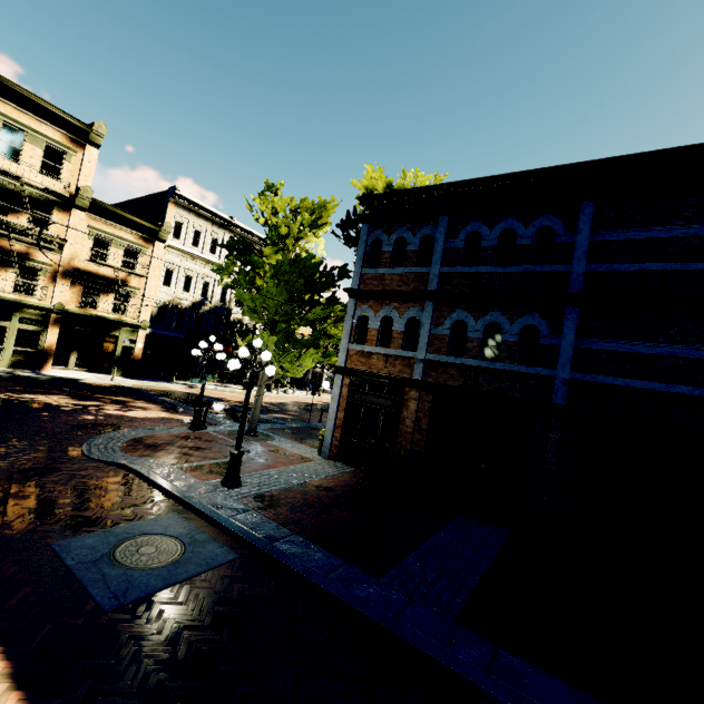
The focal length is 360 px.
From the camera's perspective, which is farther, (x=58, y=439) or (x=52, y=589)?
(x=58, y=439)

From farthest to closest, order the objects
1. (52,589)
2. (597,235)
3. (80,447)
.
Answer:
(80,447), (597,235), (52,589)

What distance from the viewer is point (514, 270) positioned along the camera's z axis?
10.1 m

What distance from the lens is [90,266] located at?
22.8 meters

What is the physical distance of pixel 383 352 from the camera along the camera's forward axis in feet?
39.7

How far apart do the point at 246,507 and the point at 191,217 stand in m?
26.8

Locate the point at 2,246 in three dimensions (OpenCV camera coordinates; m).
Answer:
(-19.00, -5.74, 19.41)

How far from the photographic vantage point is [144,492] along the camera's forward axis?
7.91 m

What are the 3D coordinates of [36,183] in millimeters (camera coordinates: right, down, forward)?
(-17890, -9573, 20207)

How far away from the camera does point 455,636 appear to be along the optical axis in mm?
4864

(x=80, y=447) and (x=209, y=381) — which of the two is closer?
(x=80, y=447)

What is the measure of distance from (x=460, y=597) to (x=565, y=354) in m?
6.32

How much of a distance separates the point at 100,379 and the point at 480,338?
75.6 feet

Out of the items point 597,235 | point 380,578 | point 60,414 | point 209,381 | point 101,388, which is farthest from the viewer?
point 209,381

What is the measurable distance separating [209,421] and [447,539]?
12.0 meters

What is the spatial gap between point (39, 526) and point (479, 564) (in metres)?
7.92

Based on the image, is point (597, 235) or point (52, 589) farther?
point (597, 235)

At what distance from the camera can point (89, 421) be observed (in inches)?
508

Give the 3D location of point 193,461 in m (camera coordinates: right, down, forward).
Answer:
(-4.51, 3.12, 10.15)

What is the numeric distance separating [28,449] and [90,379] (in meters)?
14.5

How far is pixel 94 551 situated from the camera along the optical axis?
5.52 m

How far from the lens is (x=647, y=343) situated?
27.3ft

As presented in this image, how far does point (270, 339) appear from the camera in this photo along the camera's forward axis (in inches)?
501
